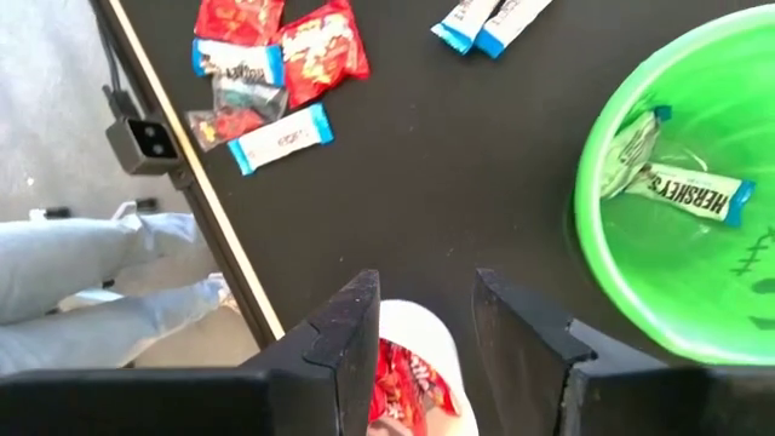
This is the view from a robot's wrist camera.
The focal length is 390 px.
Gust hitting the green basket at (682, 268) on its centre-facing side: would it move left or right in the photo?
Right.

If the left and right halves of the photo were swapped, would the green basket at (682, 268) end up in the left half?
Yes.

